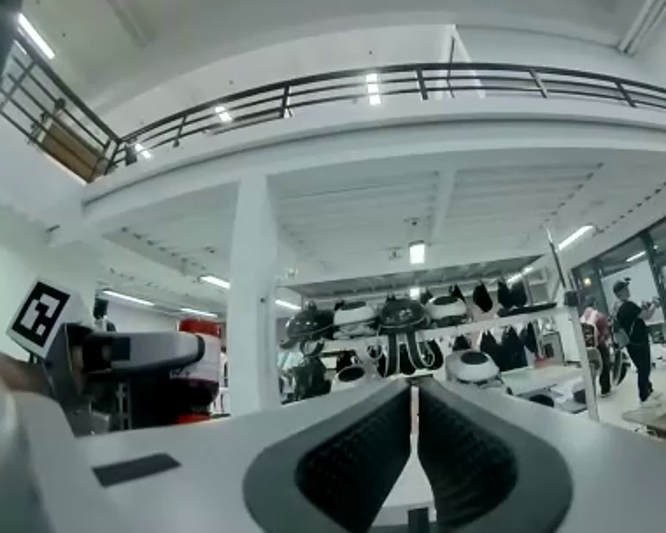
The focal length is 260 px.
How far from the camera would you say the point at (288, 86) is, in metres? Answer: ~2.559 metres.
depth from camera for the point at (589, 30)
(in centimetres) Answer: ~178.2 centimetres.
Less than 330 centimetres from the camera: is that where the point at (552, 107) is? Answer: Yes.
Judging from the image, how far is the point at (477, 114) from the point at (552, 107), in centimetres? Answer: ~68.0 centimetres.
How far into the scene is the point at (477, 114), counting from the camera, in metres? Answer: ~1.594 metres.
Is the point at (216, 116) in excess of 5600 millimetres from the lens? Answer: No.
